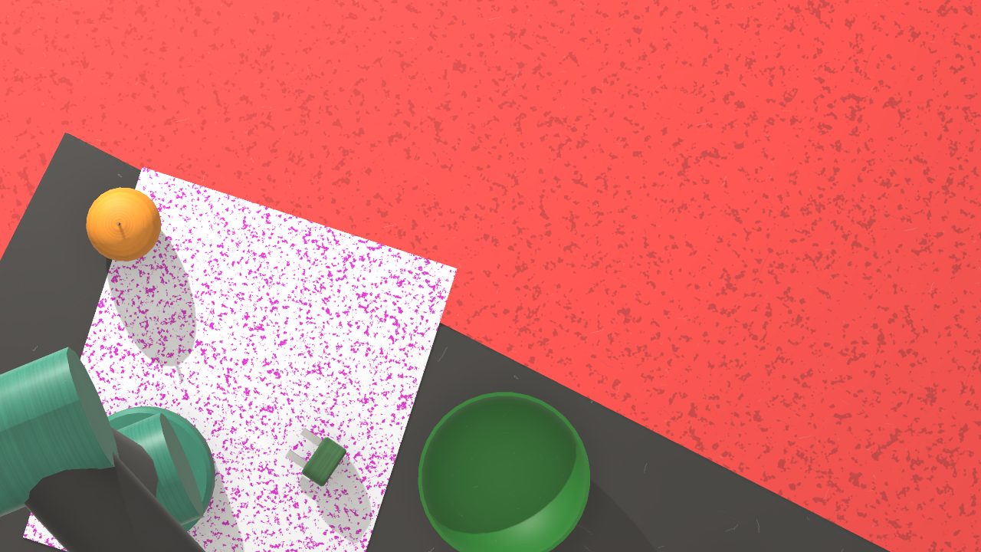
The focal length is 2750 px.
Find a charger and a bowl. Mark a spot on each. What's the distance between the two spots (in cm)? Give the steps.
Charger: pixel (319, 458), depth ≈ 227.8 cm
Bowl: pixel (503, 475), depth ≈ 230.0 cm
Difference in the image plane ≈ 15.3 cm
Depth difference = 230.0 − 227.8 = 2.2 cm
Total distance = √(difference in the image plane² + depth difference²) = √(15.3² + 2.2²) = 15.5 cm
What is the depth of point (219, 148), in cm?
298.8
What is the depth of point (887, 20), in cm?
298.8
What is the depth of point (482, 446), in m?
2.299
